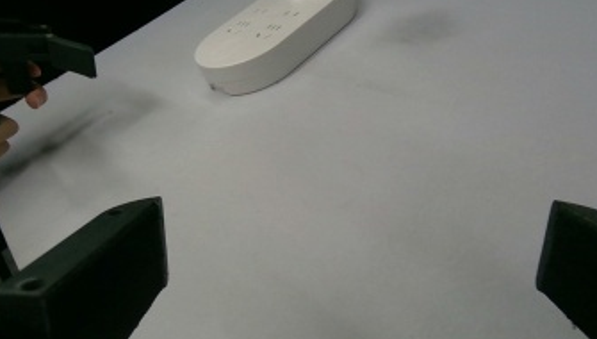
closer one? point 182,165 / point 567,195
Point 567,195.

In this picture, how far from the camera is point 50,170?
About 36.4 cm.

Find the depth of point 141,36.
Approximately 55.3 cm.

Which one is farther, camera-wise: point 530,16 or point 305,8?
Point 305,8, it's more distant.

What distance separates point 259,91 from the camera?
It's about 33.8 cm away.

